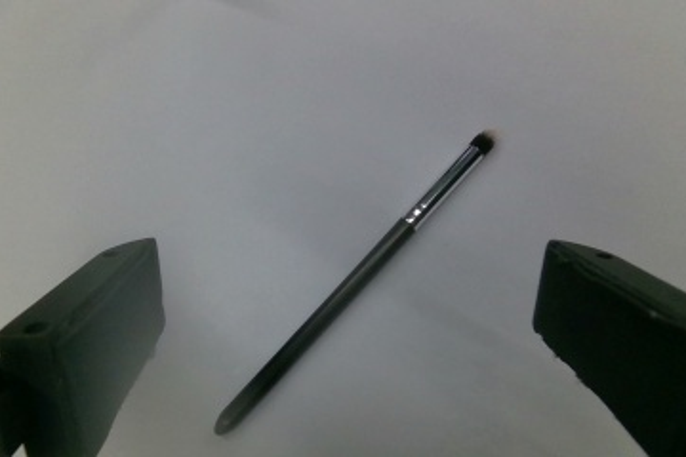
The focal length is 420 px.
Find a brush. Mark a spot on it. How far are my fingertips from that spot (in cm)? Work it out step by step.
Where the fingertips would meet: pixel (342, 252), depth ~ 11.2 cm
Brush: pixel (355, 284), depth ~ 15.5 cm
Ahead = object depth - fingertip depth = 15.5 - 11.2 = 4.3 cm
Right of the fingertips ~ 0.8 cm
Down from the fingertips ~ 1.5 cm
Straight-line distance = sqrt(ahead**2 + right**2 + down**2) = sqrt(4.3**2 + 0.8**2 + 1.5**2) = 4.6 cm
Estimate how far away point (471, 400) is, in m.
0.138
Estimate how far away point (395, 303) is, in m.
0.152
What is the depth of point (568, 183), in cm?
15.4
